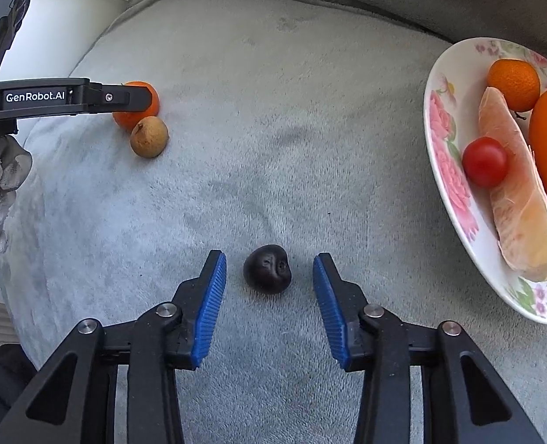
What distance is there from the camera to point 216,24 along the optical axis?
0.663ft

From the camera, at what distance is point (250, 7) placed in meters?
0.20

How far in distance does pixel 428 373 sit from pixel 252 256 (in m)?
0.09

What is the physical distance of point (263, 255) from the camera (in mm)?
125

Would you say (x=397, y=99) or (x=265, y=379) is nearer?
(x=265, y=379)

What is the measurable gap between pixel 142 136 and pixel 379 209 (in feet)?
0.50

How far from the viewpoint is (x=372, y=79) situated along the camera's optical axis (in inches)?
5.91

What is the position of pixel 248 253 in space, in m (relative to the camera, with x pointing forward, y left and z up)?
(0.142, 0.013, -0.016)

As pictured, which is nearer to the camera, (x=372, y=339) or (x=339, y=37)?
(x=372, y=339)

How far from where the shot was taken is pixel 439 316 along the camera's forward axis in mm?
110

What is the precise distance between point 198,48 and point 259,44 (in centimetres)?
6.0

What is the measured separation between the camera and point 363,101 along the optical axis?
14.8cm

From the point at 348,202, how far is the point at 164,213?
109 mm

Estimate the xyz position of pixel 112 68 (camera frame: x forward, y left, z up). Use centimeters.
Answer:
(22.8, 18.3, 16.9)

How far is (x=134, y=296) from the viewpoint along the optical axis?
0.15 metres

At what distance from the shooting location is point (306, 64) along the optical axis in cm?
16.5

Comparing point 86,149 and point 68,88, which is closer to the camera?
point 68,88
